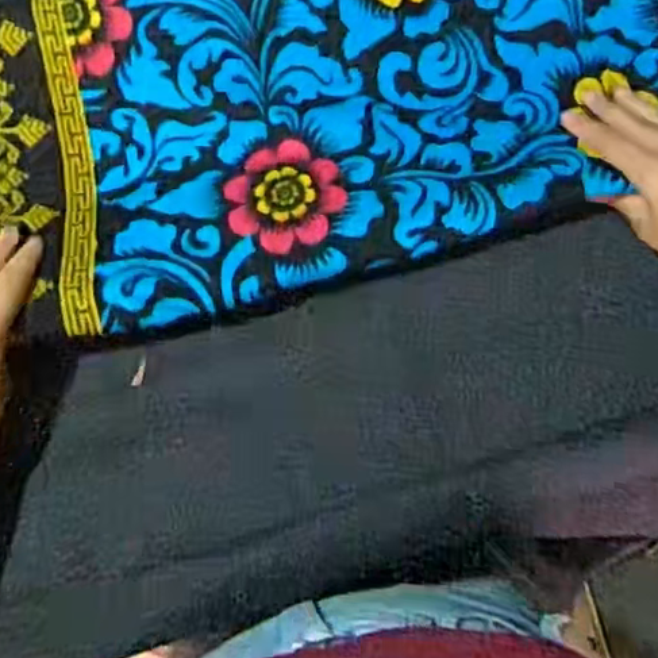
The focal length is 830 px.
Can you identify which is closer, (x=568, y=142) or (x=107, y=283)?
(x=107, y=283)

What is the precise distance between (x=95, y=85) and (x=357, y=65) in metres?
0.17

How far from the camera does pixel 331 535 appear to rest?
1.842ft

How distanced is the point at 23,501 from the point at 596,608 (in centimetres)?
47.4

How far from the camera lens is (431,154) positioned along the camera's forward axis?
1.702 ft

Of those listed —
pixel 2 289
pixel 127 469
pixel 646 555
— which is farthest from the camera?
pixel 646 555

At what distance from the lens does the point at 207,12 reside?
53.1 cm

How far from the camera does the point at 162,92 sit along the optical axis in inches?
20.94

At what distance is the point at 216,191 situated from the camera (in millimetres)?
517

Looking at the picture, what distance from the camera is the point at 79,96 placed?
52.9 cm

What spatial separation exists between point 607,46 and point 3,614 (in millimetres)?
517

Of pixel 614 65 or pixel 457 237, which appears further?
pixel 614 65

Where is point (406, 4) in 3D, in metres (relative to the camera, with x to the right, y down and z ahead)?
(0.052, -0.220, 0.543)

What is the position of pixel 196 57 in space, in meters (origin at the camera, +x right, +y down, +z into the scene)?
(-0.088, -0.181, 0.532)

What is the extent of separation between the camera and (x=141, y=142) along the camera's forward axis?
531mm

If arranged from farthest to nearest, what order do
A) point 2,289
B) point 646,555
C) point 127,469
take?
point 646,555, point 127,469, point 2,289

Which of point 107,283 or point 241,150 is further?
point 241,150

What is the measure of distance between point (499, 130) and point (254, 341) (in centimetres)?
21.1

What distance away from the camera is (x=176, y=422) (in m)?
0.53

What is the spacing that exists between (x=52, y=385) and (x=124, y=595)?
0.13m

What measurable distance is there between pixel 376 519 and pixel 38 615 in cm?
21.6

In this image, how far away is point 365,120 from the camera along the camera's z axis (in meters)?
0.53

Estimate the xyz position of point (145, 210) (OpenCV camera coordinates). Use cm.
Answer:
(-11.6, -7.6, 51.5)
